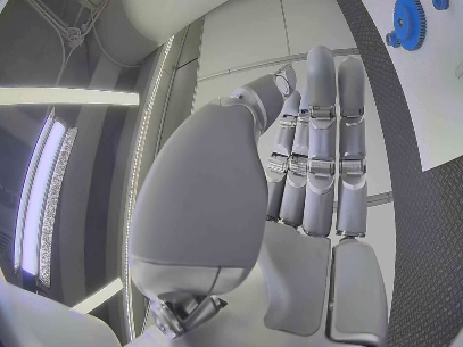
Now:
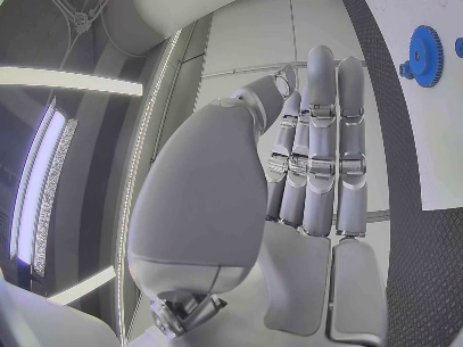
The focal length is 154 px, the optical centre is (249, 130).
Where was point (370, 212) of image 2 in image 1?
[372, 195]
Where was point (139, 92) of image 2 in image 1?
[135, 102]
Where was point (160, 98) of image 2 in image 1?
[157, 105]
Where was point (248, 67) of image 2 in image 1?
[242, 66]
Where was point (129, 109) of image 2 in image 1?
[126, 119]
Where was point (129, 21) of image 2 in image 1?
[121, 31]
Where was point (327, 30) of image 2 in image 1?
[317, 21]
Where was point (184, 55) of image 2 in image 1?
[179, 60]
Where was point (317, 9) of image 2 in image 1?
[307, 2]
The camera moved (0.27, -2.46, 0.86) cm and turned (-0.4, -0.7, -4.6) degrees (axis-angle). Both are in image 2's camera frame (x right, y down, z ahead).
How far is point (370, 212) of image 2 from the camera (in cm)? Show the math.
In image 1: (372, 195)
Lens distortion: too large to triangulate
Depth by eye ≈ 70.1 cm
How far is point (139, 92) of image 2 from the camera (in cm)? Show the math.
In image 1: (135, 102)
Lens distortion: too large to triangulate
Depth by eye ≈ 118.5 cm
